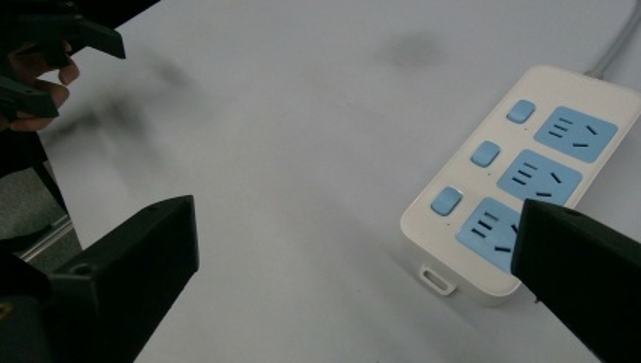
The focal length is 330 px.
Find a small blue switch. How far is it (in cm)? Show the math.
Pixel: (448, 198)
Edges: (435, 212), (457, 190)
Size in the image = √((457 − 435)² + (212 − 190)²) = 31 px
Physical size ≈ 1.9 cm
Distance from the camera = focal length × physical size / size in the image = 330 × 1.9 / 31 = 20.2 cm
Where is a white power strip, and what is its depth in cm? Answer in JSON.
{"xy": [535, 153], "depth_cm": 19.7}
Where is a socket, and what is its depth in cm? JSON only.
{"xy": [540, 179], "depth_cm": 18.8}
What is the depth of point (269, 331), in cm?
20.9
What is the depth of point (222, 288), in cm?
23.4
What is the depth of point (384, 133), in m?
0.27
